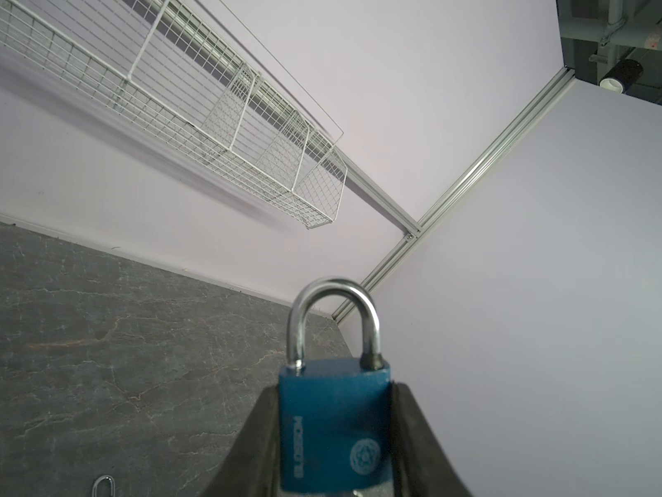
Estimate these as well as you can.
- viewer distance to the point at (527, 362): 0.637 m
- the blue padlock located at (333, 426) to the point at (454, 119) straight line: 0.768 m
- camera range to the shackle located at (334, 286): 0.095 m
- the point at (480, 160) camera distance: 0.821 m
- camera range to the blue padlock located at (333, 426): 0.085 m
